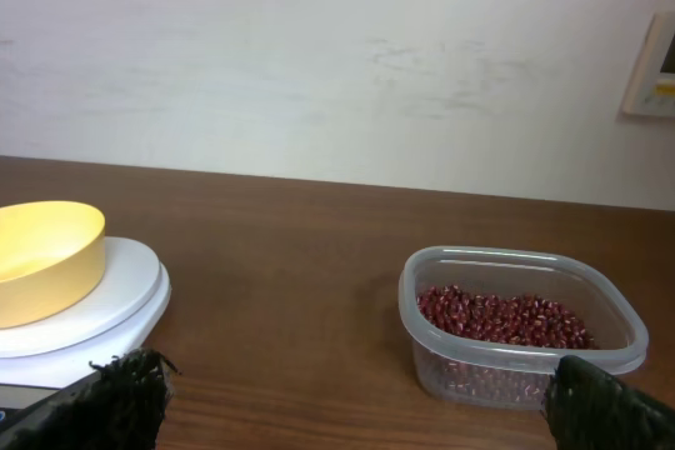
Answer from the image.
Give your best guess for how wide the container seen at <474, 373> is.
About 15.7 centimetres.
